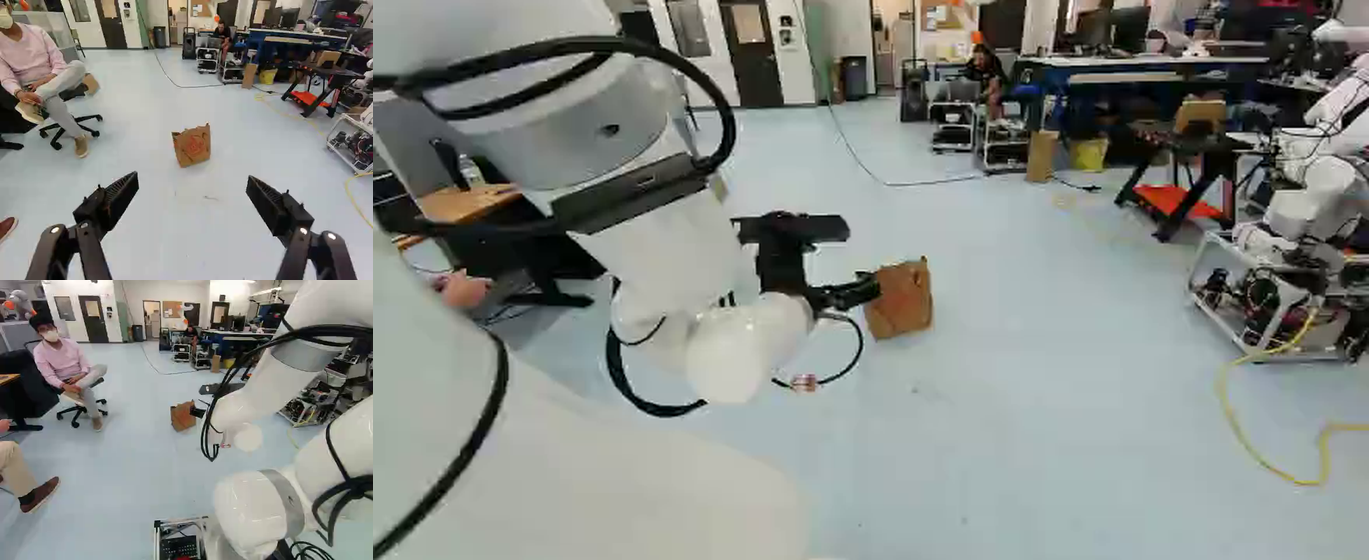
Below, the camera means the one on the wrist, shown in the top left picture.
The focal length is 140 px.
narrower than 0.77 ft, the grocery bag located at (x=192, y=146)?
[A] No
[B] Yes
A
